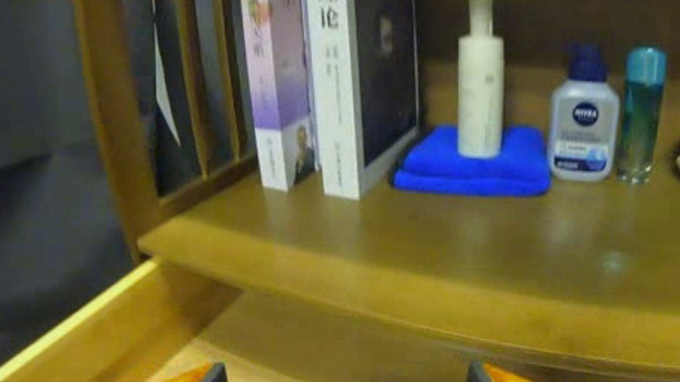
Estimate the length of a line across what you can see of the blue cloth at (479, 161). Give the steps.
Actual size ≈ 12.5 cm
Edges: (403, 161), (545, 161)
Size in pixels = 545 - 403 = 142 px
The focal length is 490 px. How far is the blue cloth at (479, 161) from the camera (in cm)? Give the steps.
Depth = focal length × actual size / size in pixels = 490 × 12.5 / 142 = 43.1 cm
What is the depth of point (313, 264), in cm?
32.9
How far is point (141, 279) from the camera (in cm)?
34.8
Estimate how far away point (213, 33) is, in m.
0.42
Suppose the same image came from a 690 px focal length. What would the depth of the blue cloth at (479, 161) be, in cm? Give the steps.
Depth = focal length × actual size / size in pixels = 690 × 12.5 / 142 = 60.7 cm
